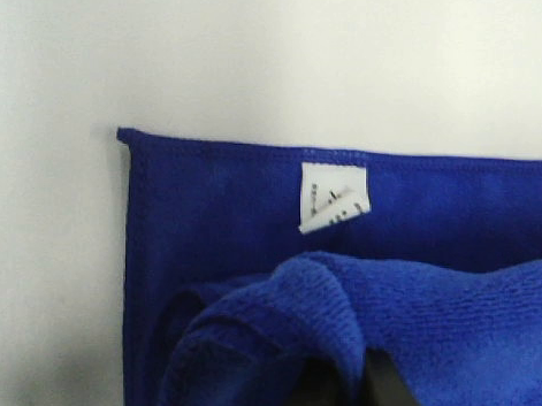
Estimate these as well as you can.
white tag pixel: 333,198
